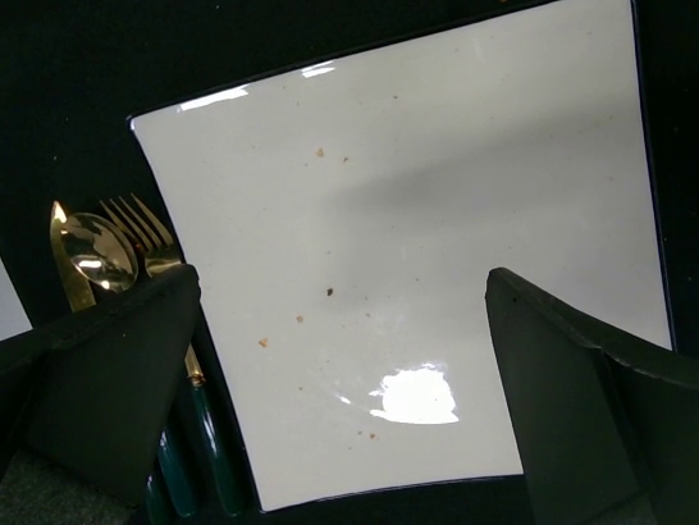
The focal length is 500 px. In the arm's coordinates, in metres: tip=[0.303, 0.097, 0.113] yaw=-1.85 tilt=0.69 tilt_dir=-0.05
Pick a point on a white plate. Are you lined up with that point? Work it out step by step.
White plate: pixel (425, 205)
Spot straight below the gripper: (380, 220)
Offset right in the picture ≈ 0.020 m
Offset up in the picture ≈ 0.007 m
Picture right, in the arm's axes = (cos(yaw), sin(yaw)) = (cos(-1.85), sin(-1.85)) = (-0.276, -0.961)
Picture up, in the arm's axes = (-sin(yaw), cos(yaw)) = (0.961, -0.276)
Move = offset right × picture right + offset up × picture up = 0.020 × (-0.276, -0.961) + 0.007 × (0.961, -0.276) = (0.001, -0.021) m
New position = tip + move = (0.303, 0.097) + (0.001, -0.021) = (0.304, 0.076) m
Length of the move = √(0.001² + (-0.021)²) = 0.021 m
Lined up (within 0.02 m)? 0.021 ≥ 0.02, so no
